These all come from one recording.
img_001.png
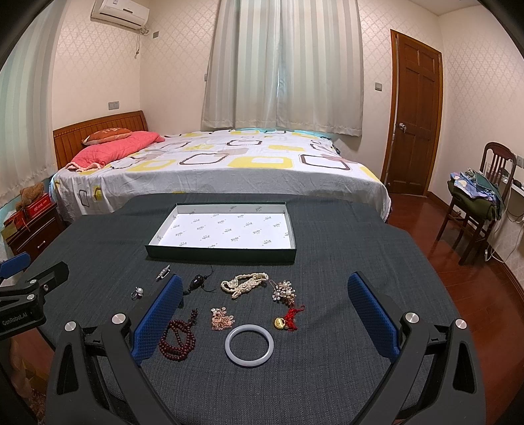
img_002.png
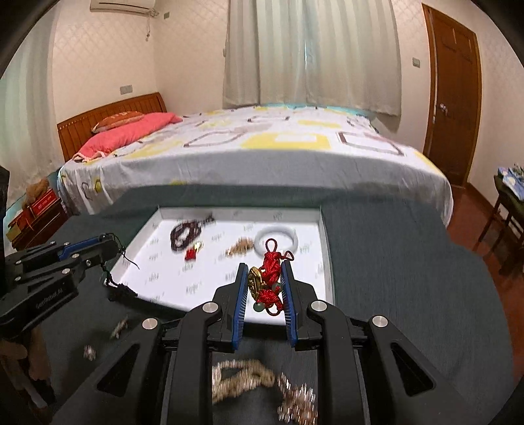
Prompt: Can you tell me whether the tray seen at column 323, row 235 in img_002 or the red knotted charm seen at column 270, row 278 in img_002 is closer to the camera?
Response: The red knotted charm.

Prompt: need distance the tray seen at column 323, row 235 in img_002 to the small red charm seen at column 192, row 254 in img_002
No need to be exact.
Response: 0.20 metres.

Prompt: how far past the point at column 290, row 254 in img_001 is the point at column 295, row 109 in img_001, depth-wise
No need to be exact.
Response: 1.40 metres.

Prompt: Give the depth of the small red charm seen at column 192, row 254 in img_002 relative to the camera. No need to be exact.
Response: 0.30 metres.

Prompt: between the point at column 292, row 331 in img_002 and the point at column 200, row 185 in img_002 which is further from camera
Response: The point at column 200, row 185 in img_002.

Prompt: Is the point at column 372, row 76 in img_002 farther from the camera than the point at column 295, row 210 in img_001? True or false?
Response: True.

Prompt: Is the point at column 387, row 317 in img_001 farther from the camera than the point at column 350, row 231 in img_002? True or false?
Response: False.

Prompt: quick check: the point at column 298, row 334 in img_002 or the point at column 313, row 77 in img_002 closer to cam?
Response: The point at column 298, row 334 in img_002.

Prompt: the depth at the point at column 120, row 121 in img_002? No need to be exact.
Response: 1.05 metres.

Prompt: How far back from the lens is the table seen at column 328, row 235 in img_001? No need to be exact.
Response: 0.49 metres.

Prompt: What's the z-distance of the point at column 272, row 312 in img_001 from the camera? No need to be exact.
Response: 0.30 metres.

